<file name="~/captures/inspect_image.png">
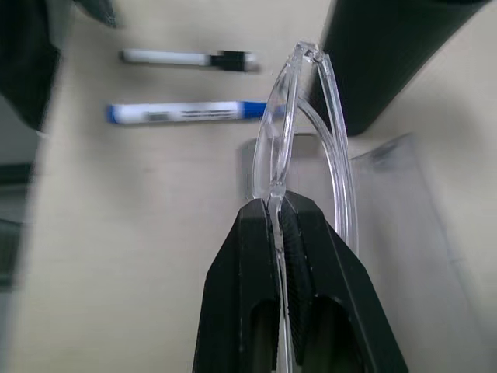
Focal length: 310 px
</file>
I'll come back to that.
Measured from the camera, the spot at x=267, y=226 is eight centimetres away.
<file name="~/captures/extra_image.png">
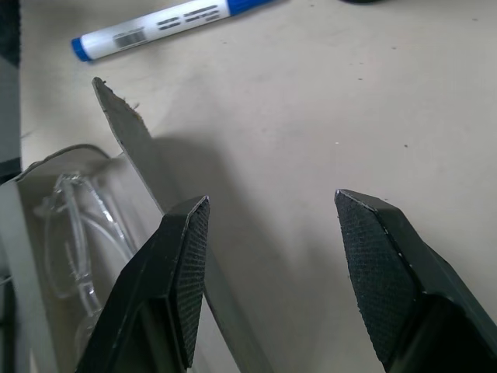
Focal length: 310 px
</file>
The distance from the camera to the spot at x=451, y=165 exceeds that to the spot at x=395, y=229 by seven centimetres.
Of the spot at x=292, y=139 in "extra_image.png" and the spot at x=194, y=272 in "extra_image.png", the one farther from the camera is the spot at x=292, y=139 in "extra_image.png".
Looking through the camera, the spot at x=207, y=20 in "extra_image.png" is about eighteen centimetres away.
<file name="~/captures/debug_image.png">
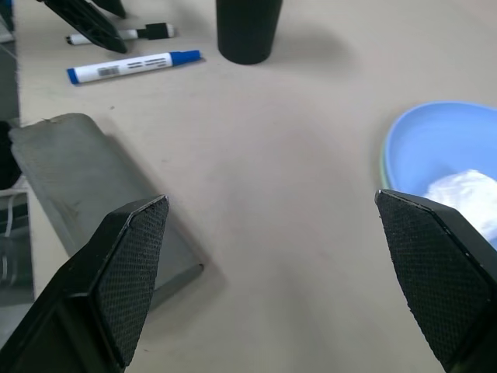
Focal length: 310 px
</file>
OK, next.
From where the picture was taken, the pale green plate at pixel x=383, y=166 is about twenty-four centimetres away.
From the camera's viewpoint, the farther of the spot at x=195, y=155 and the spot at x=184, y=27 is the spot at x=184, y=27.
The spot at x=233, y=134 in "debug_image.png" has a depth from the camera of twenty-six centimetres.
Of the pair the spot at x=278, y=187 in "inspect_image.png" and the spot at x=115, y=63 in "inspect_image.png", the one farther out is the spot at x=115, y=63 in "inspect_image.png".
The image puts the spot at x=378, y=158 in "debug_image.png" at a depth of twenty-six centimetres.
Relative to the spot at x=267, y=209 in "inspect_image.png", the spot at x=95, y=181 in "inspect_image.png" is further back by eleven centimetres.
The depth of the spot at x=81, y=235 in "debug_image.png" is eighteen centimetres.
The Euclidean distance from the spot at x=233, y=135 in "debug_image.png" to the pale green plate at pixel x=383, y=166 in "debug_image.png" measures twelve centimetres.
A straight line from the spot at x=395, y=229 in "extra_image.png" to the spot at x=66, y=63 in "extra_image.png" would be twenty-one centimetres long.
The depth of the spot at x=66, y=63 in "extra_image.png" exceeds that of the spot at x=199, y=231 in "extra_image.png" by ten centimetres.
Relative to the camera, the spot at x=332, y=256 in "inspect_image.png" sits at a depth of seven centimetres.
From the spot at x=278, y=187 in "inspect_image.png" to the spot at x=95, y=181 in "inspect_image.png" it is fifteen centimetres.
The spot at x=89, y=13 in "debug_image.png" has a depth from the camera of twenty-six centimetres.
